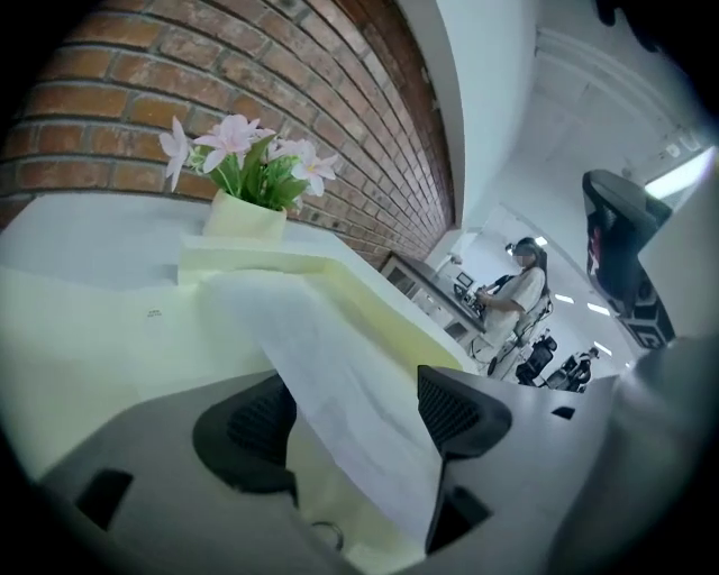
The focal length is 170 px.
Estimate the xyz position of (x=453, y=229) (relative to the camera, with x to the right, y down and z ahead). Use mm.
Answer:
(1316, -783, 2129)

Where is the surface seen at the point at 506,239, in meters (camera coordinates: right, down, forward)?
(3.190, -0.996, 2.932)

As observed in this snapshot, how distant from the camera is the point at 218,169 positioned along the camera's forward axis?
14.8cm

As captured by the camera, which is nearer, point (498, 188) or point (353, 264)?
point (353, 264)

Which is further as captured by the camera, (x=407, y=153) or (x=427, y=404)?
(x=407, y=153)

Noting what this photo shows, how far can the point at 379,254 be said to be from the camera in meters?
1.10

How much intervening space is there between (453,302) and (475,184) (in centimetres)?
108.8

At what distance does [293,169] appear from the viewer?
0.17 metres

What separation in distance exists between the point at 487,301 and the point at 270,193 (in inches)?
53.65

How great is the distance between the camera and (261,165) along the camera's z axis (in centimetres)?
19.2

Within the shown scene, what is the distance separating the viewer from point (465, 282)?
2575 millimetres

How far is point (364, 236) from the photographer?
830 mm

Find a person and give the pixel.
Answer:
(516, 292)

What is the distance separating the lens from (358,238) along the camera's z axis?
2.662ft

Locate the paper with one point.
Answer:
[337, 371]

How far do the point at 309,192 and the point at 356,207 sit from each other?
0.44 meters

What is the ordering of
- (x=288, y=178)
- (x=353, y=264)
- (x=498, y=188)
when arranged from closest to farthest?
(x=288, y=178), (x=353, y=264), (x=498, y=188)

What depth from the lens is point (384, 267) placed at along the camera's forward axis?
4.116 ft

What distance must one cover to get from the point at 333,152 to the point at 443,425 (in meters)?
0.57
